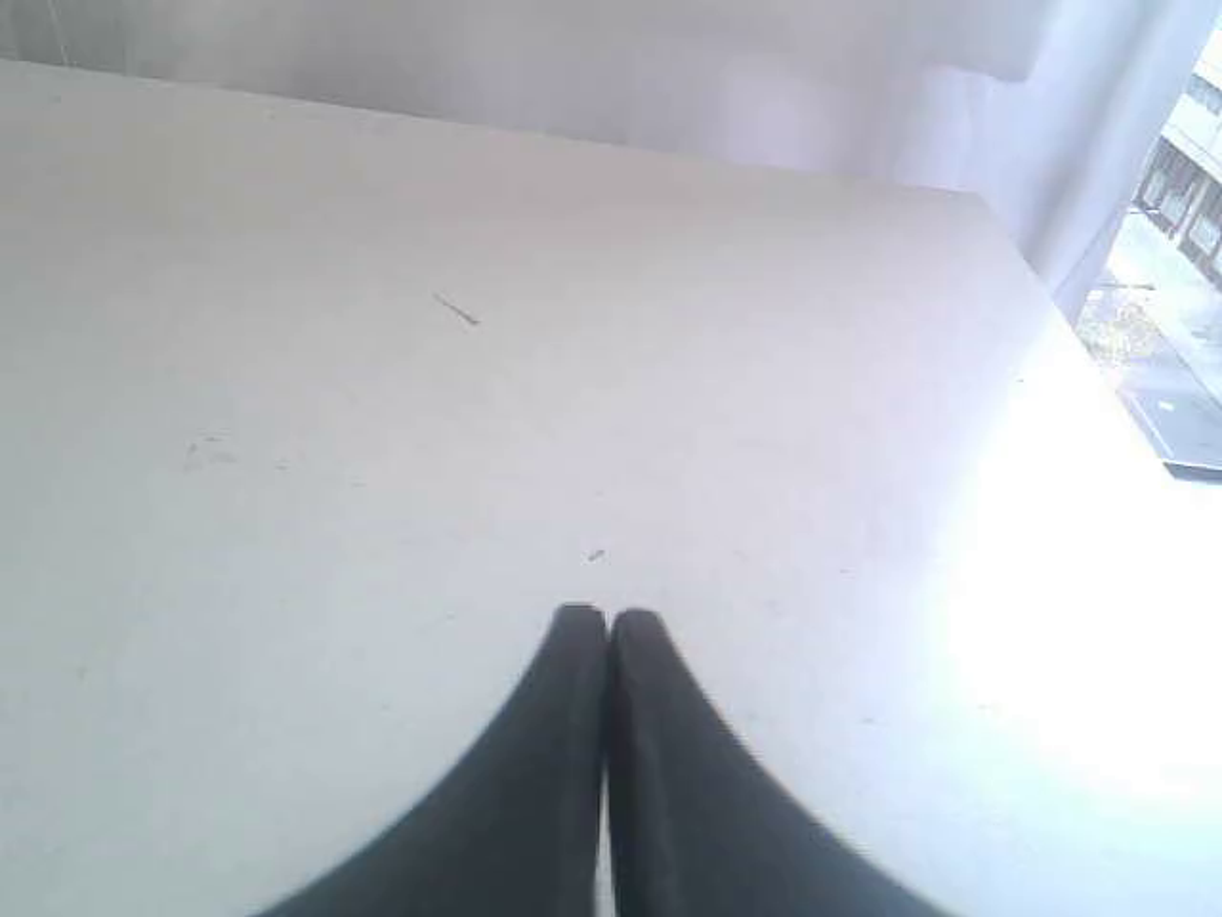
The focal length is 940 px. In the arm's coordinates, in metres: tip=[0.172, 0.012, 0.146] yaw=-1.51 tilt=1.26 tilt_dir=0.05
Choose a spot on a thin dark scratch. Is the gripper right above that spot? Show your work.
Thin dark scratch: at (455, 310)
Where the gripper would land: below the picture
Error right in the picture ≈ -0.064 m
Error up in the picture ≈ 0.321 m
Picture right, in the arm's axes = (cos(yaw), sin(yaw)) = (cos(-1.51), sin(-1.51)) = (0.061, -0.998)
Picture up, in the arm's axes = (-sin(yaw), cos(yaw)) = (0.998, 0.061)
Move = error right · picture right + error up · picture up = -0.064 · (0.061, -0.998) + 0.321 · (0.998, 0.061) = (0.316, 0.083) m
Goal = tip + move = (0.172, 0.012) + (0.316, 0.083) = (0.488, 0.095) m
Length of the move = √(0.316² + 0.083²) = 0.327 m
Lined up (within 0.02 m)? 0.327 ≥ 0.02, so no
